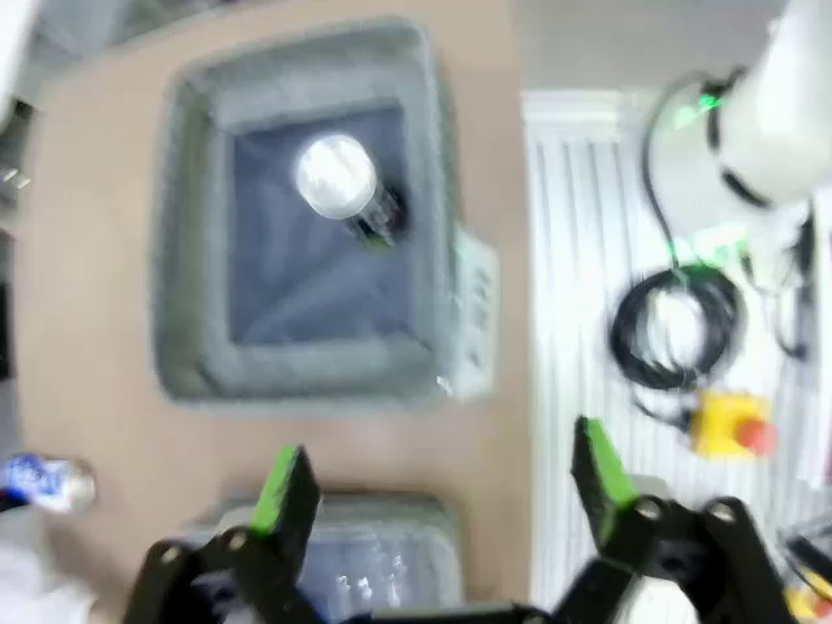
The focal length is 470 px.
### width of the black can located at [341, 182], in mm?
41 mm

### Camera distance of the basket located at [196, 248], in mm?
378 mm

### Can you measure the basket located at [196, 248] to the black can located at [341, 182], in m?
0.186 m

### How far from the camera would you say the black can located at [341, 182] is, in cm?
26.6 cm

